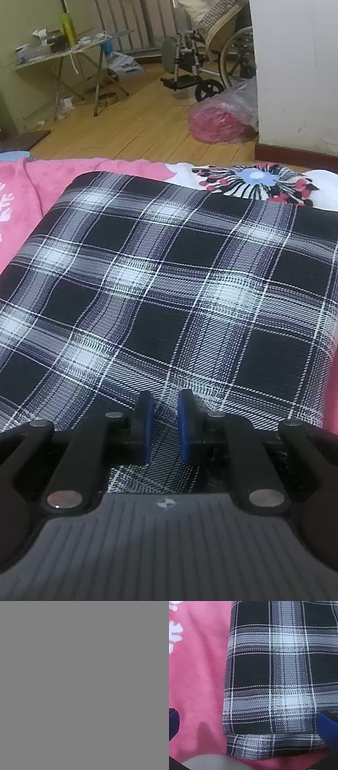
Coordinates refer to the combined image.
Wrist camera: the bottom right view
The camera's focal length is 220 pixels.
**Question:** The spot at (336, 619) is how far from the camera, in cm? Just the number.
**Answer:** 18.8

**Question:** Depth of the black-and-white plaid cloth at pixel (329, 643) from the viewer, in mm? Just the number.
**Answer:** 179

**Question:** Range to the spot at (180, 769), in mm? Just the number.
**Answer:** 63

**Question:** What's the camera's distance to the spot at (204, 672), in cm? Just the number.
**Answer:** 20.2

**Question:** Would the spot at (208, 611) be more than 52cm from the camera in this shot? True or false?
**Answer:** false

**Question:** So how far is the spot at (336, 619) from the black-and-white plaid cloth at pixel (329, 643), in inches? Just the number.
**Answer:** 1.1

